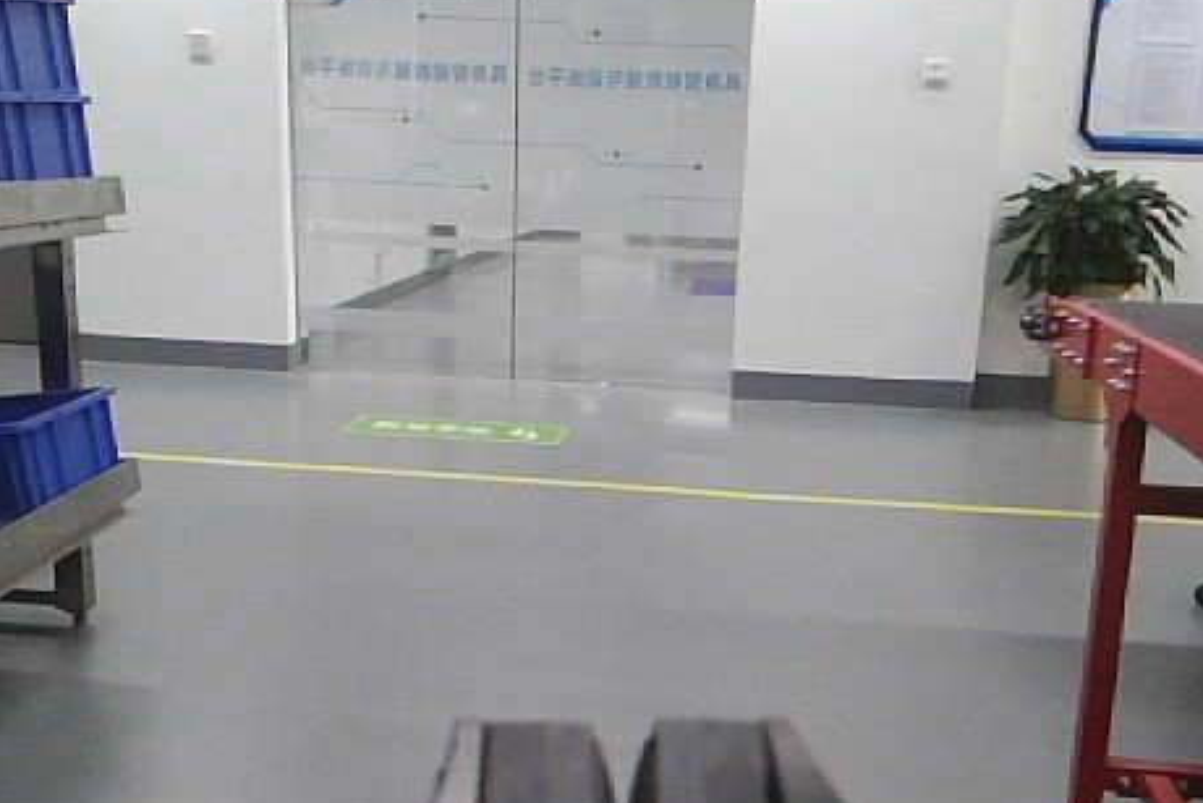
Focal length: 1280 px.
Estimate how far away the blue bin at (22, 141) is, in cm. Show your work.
True span ≈ 13.4 cm
Endpoints: (22, 95), (22, 179)
Span in the image = 179 - 95 = 84 px
Distance from the camera = focal length × true span / span in the image = 1280 × 13.4 / 84 = 204.2 cm
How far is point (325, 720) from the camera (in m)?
2.211
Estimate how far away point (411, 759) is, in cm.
209.0
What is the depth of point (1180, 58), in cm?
480.6
